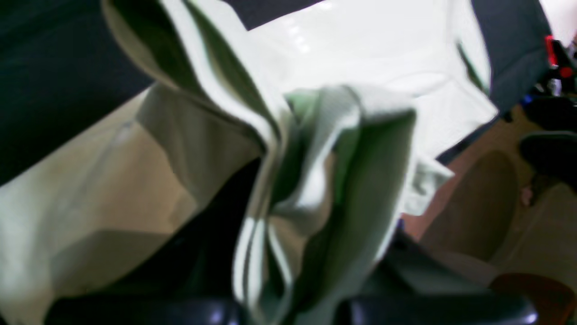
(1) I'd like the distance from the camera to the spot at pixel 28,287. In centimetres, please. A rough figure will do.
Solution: 13 centimetres
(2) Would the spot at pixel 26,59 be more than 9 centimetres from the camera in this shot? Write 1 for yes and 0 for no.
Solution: 1
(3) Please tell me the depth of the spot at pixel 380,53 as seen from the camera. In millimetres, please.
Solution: 215 millimetres
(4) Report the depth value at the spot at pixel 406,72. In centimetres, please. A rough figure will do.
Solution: 23 centimetres
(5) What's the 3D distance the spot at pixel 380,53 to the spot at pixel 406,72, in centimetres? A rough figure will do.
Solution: 3 centimetres
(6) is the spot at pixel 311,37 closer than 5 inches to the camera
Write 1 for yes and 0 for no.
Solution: 0
